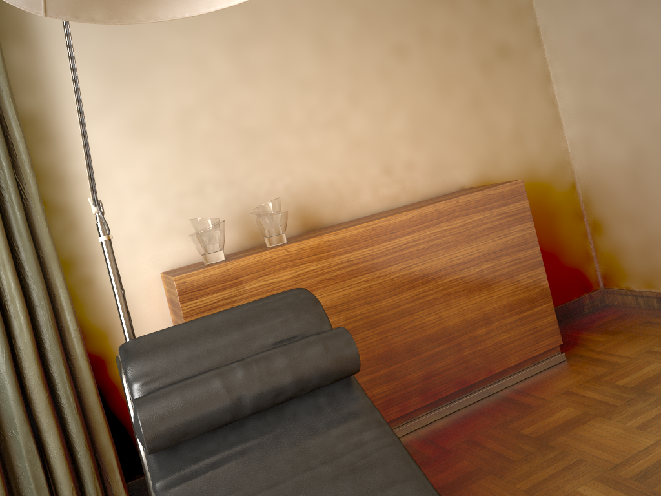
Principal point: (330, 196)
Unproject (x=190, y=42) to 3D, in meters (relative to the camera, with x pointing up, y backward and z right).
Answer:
(0.70, -2.60, -0.64)

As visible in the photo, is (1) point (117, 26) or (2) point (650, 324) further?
(2) point (650, 324)

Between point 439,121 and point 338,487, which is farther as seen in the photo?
point 439,121

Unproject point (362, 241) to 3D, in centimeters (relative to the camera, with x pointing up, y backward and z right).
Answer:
(-19, -237, 13)

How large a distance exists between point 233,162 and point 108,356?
987 mm

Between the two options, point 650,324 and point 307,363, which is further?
point 650,324

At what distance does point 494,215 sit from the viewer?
264 centimetres

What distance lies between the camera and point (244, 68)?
2.69 metres

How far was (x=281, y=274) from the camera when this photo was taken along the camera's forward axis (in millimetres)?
2219

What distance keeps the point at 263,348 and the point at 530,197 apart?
224 centimetres

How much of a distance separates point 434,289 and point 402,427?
0.59 m

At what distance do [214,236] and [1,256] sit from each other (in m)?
0.73

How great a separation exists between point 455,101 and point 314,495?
7.69 feet

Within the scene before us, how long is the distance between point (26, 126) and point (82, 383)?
1.04 m

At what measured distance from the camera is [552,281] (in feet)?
10.9

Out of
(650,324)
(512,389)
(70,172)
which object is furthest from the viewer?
(650,324)

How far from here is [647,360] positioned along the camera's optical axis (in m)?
2.53

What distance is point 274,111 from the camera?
273 cm

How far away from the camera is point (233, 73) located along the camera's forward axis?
8.76 feet

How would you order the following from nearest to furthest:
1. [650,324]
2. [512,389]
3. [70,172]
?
[70,172] → [512,389] → [650,324]

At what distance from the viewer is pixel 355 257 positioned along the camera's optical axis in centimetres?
235

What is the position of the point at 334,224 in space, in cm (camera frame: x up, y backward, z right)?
(-14, -280, 2)

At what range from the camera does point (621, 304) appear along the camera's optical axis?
334cm
